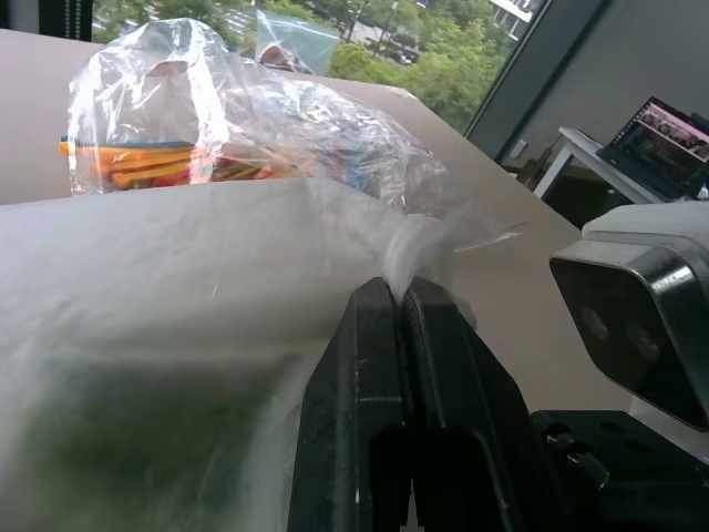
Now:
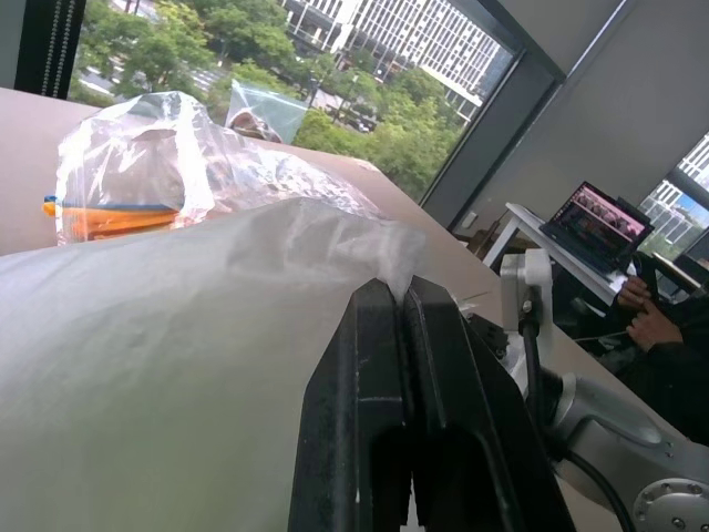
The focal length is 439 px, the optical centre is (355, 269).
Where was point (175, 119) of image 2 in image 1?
[187, 49]
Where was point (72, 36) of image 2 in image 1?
out of view
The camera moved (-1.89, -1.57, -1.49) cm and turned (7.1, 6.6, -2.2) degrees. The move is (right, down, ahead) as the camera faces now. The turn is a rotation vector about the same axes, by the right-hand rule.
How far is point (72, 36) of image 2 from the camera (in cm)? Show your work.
Match in image 1: out of view, so can't triangulate
Depth ≈ 77.1 cm
